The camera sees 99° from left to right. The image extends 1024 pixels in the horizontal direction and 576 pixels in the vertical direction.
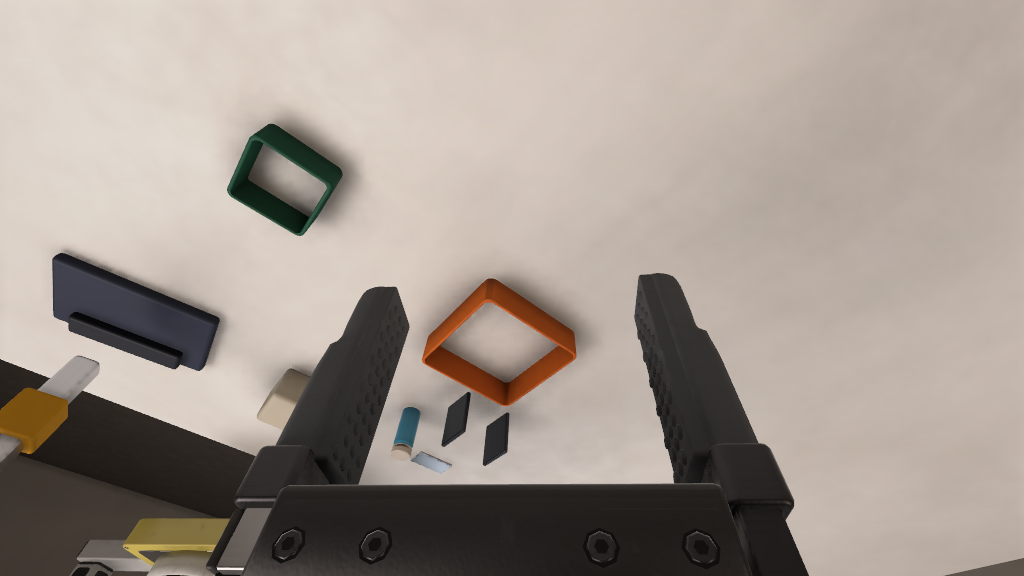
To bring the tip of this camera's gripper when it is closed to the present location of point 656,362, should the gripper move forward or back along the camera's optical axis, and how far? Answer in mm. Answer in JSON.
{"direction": "back", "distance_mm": 27}

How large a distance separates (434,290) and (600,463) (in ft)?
1.135

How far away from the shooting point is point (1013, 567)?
68.23 inches

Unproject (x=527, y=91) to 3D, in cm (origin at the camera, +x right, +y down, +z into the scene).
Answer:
(1.0, -13.2, 29.4)

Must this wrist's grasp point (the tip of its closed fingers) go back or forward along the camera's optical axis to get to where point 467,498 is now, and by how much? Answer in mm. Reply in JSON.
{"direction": "back", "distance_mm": 64}

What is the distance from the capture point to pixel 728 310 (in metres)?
0.406

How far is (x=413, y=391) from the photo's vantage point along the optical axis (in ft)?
1.646

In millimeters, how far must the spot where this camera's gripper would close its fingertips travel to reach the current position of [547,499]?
71

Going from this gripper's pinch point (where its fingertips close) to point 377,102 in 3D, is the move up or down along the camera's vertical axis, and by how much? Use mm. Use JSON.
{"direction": "up", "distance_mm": 132}

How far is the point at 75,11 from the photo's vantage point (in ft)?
0.905

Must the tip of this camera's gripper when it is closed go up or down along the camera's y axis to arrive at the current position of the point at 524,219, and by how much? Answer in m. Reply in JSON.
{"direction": "up", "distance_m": 0.060}

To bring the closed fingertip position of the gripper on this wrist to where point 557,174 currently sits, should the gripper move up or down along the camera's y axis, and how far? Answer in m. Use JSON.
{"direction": "up", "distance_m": 0.090}

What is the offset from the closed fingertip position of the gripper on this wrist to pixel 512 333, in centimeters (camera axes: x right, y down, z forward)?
(-0.1, 4.1, 30.6)

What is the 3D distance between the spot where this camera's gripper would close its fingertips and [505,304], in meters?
0.250

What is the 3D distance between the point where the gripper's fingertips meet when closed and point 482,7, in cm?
22.1

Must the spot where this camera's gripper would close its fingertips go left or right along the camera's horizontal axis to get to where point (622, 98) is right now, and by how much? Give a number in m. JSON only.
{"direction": "right", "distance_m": 0.073}

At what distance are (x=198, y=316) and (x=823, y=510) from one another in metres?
0.839

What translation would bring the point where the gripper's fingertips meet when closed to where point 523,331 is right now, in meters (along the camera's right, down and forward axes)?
(0.010, 0.039, 0.304)

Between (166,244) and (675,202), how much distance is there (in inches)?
17.16

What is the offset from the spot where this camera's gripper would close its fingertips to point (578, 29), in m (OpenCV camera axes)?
(0.040, -0.164, 0.140)
